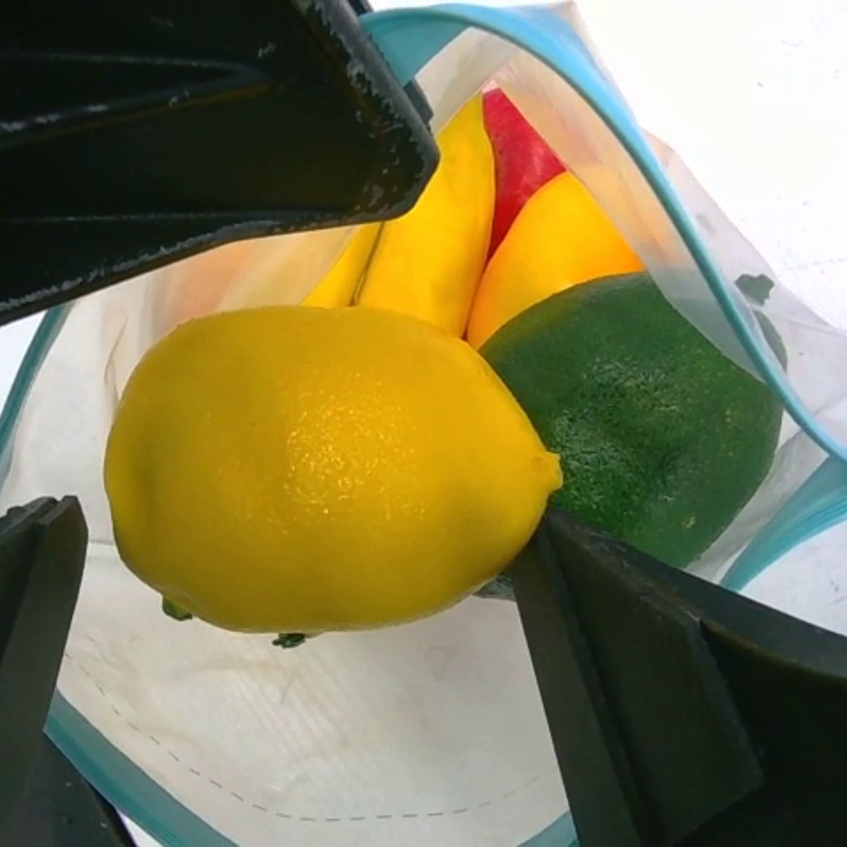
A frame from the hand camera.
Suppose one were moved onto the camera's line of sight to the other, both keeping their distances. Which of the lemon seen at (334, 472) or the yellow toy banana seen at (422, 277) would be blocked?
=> the yellow toy banana
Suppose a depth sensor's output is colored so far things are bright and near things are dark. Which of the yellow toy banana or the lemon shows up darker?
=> the lemon
